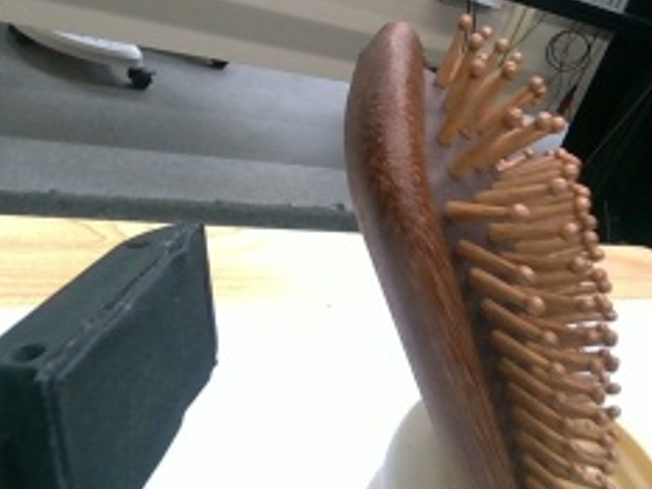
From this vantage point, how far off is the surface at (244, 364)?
Around 0.314 m.
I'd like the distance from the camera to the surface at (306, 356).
Roughly 0.328 m from the viewpoint.
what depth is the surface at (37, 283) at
It's about 0.338 m away.
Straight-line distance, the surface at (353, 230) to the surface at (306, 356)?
Roughly 1.199 m in a straight line.
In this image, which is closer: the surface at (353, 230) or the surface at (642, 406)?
The surface at (642, 406) is nearer.
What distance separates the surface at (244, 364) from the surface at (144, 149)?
1.337 m or so.
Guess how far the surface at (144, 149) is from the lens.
About 1.557 m.
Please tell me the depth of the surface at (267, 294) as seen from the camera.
0.369 m from the camera.
